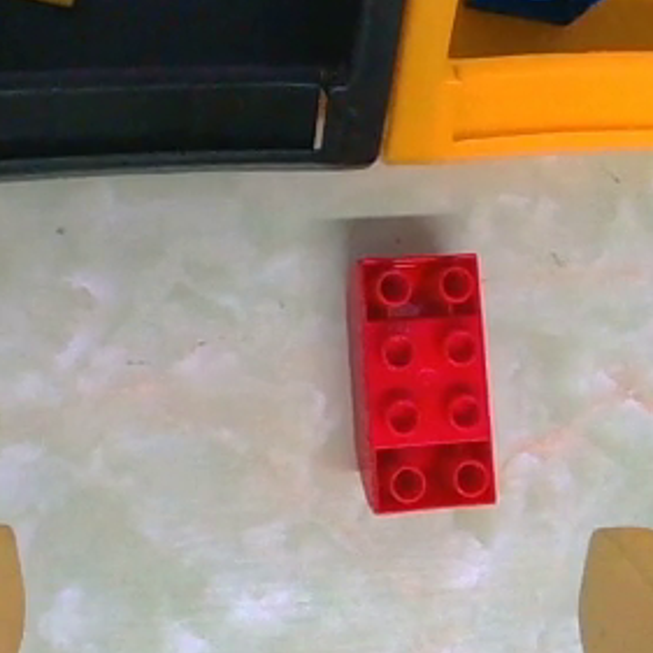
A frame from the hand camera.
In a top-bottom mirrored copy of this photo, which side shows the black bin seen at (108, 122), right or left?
left
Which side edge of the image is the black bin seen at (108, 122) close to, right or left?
left
